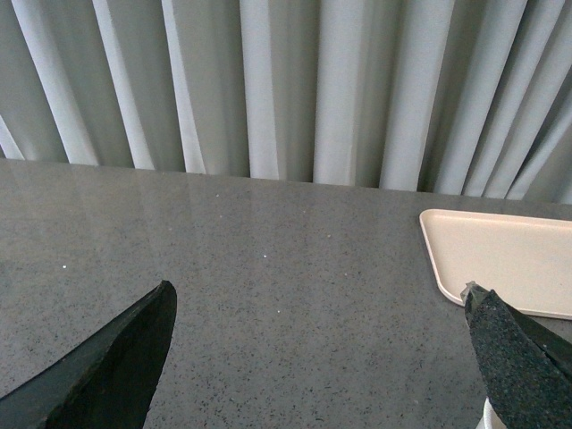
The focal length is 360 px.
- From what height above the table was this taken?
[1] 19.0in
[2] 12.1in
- [2]
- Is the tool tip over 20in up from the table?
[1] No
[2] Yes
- [1]
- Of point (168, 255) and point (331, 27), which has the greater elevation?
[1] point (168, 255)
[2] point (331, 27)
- [2]
